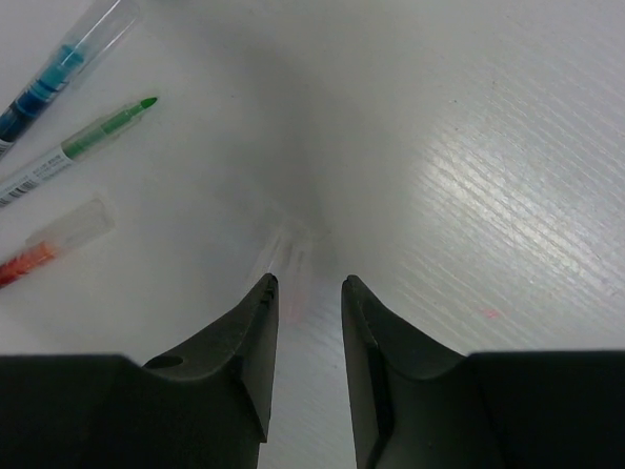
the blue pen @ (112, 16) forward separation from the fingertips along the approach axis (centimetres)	8
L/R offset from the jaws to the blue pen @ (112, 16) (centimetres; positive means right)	-8
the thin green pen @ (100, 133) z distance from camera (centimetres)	17
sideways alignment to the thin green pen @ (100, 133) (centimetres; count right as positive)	-9
